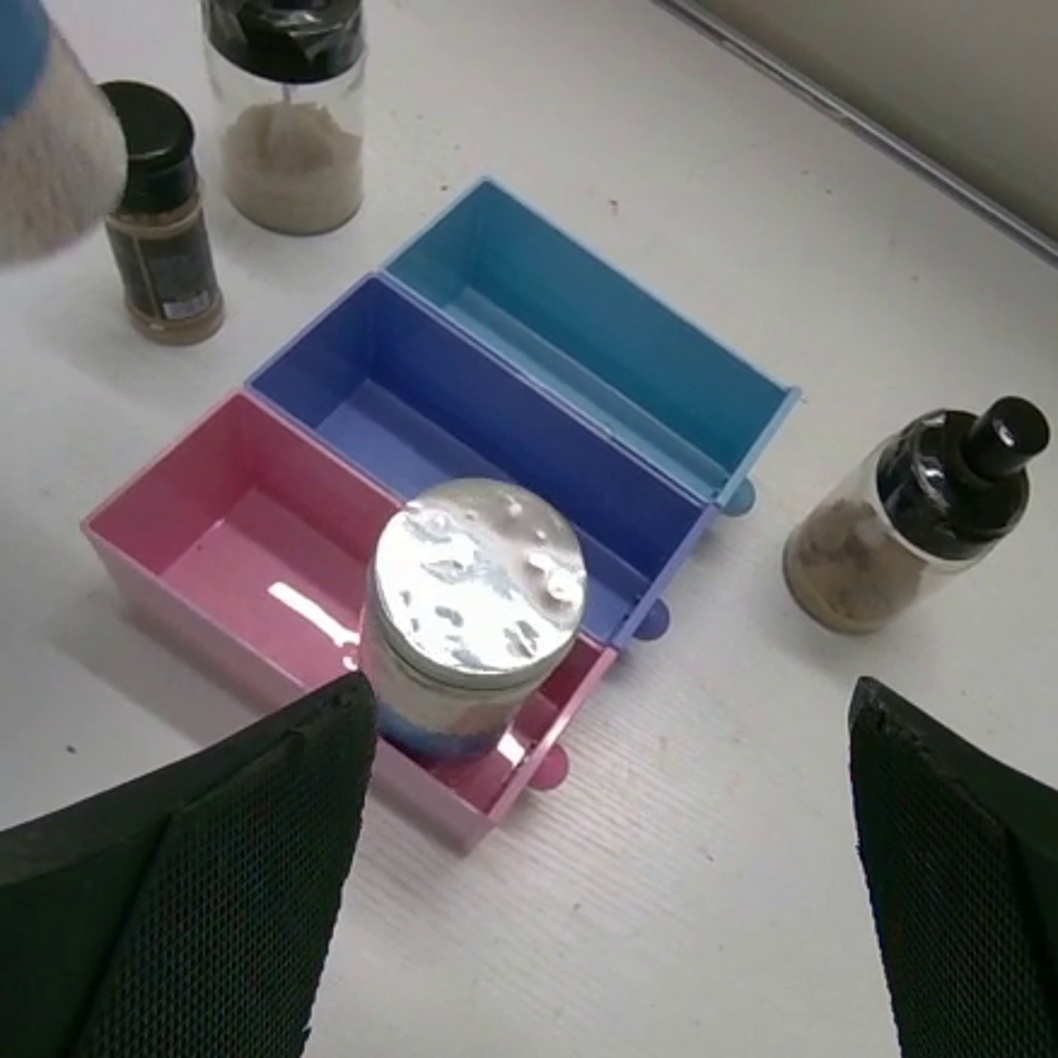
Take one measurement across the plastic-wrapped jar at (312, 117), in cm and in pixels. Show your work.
Physical span ≈ 5.8 cm
Edges: (223, 117), (363, 117)
Span in pixels = 363 - 223 = 140 px
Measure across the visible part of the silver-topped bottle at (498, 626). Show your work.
Physical span ≈ 5.4 cm
Edges: (364, 604), (574, 639)
Span in pixels = √((574 - 364)² + (639 - 604)²) = 213 px
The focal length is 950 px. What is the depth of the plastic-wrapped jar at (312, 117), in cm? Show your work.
Distance from the camera = focal length × physical span / span in pixels = 950 × 5.8 / 140 = 39.4 cm
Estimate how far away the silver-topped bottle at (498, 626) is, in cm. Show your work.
Distance from the camera = focal length × physical span / span in pixels = 950 × 5.4 / 213 = 24.1 cm
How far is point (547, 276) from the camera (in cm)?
43.3
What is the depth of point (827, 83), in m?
0.640
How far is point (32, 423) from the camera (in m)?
0.385
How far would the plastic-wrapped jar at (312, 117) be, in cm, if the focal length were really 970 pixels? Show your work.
Distance from the camera = focal length × physical span / span in pixels = 970 × 5.8 / 140 = 40.2 cm
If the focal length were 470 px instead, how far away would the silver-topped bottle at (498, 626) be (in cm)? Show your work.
Distance from the camera = focal length × physical span / span in pixels = 470 × 5.4 / 213 = 11.9 cm
